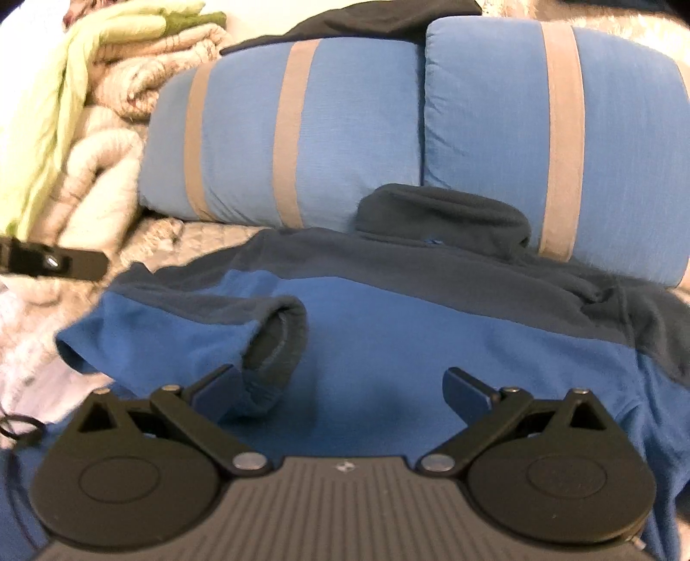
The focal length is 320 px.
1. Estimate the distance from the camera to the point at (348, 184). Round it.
17 inches
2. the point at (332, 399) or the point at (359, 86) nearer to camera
the point at (332, 399)
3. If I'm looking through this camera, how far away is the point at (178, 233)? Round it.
23 inches
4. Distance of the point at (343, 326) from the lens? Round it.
12 inches
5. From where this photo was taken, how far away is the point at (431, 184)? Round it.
16 inches
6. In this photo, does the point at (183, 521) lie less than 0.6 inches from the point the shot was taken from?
no
